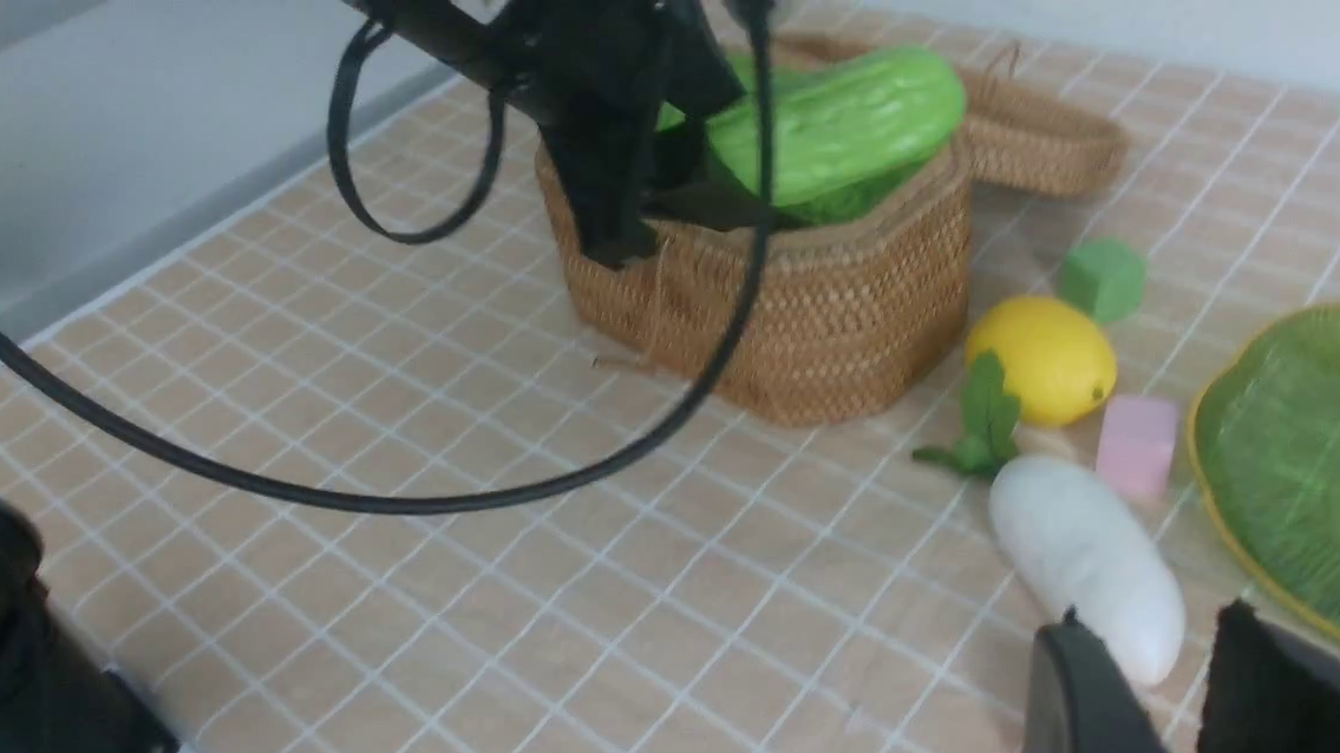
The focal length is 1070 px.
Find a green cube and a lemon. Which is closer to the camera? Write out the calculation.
Green cube: at (1103, 279), depth ≈ 63.6 cm
Lemon: at (1050, 344), depth ≈ 57.0 cm
Depths: 57.0 < 63.6
Closer: lemon
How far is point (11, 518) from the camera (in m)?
0.48
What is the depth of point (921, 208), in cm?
57.3
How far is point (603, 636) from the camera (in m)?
0.55
